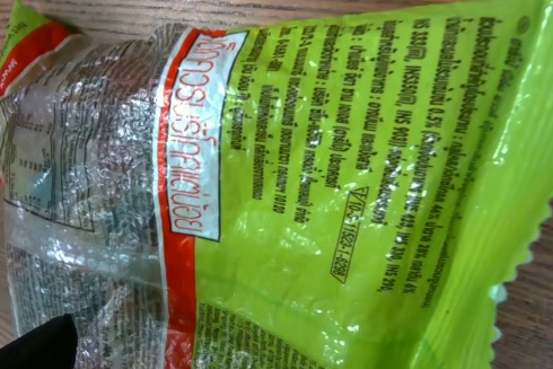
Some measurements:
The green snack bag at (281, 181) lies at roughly 7.4 centimeters from the camera.
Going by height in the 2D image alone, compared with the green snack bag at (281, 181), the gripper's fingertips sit lower.
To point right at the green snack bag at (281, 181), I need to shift 1.0 centimeters right and 4.4 centimeters up.
